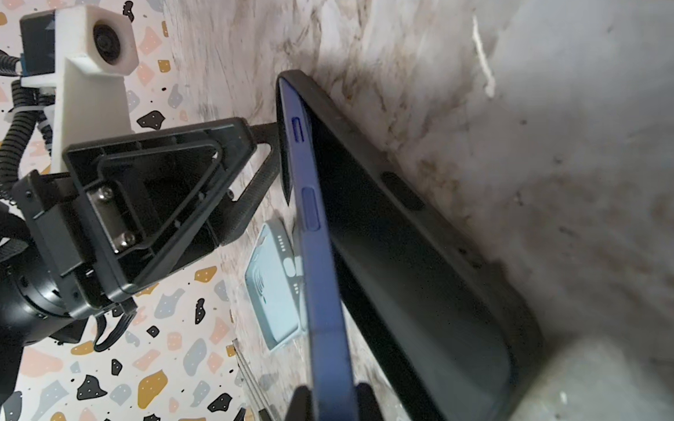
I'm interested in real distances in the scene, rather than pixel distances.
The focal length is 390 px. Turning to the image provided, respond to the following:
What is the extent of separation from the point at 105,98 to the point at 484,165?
0.667ft

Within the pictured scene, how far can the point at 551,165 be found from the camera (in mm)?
82

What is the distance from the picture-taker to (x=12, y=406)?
62.3 centimetres

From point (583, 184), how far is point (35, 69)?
0.802 ft

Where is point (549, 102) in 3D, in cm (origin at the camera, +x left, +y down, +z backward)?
(-4.3, -2.1, -7.8)

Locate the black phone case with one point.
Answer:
[412, 282]

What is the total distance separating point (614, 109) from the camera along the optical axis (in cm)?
6.8

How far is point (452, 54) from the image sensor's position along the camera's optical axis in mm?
97

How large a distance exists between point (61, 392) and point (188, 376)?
193 millimetres

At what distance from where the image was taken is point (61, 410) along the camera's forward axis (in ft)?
2.13

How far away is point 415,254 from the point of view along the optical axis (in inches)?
4.46

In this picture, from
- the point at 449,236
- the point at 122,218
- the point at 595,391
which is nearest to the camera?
the point at 595,391

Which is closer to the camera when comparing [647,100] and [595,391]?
[647,100]

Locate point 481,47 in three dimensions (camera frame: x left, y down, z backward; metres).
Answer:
(-0.034, -0.036, -0.089)

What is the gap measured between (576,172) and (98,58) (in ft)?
0.71

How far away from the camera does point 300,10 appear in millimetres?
168

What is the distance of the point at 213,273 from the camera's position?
2.406ft

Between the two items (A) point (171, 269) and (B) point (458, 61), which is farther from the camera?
(A) point (171, 269)
